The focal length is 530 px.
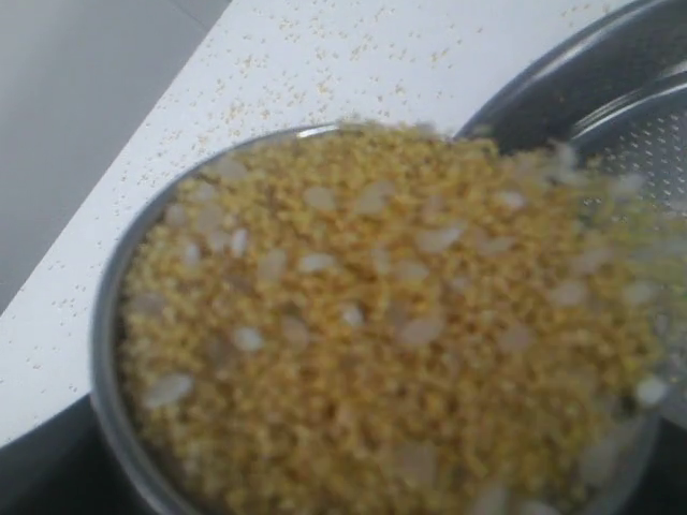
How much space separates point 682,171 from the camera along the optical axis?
6.58 inches

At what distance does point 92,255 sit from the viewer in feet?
1.104

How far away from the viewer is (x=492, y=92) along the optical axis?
0.218 meters

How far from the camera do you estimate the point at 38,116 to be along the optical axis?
0.740 metres

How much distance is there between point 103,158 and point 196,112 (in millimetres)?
571

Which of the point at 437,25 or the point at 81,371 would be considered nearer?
the point at 437,25

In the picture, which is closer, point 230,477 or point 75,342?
point 230,477

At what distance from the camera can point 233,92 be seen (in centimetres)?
31.2

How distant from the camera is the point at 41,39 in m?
0.698

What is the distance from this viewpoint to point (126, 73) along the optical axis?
787mm

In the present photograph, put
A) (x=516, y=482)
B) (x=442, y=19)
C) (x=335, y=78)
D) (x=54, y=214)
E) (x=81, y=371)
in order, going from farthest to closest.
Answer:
(x=54, y=214) → (x=81, y=371) → (x=335, y=78) → (x=442, y=19) → (x=516, y=482)

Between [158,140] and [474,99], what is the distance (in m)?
0.208

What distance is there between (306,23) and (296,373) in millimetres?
265

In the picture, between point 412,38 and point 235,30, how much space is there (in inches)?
5.25

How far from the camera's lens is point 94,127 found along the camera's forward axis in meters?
0.794

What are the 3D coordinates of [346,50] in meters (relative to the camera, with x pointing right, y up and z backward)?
(0.002, 0.094, -0.272)

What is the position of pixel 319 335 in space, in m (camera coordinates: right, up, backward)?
(-0.003, -0.014, -0.074)
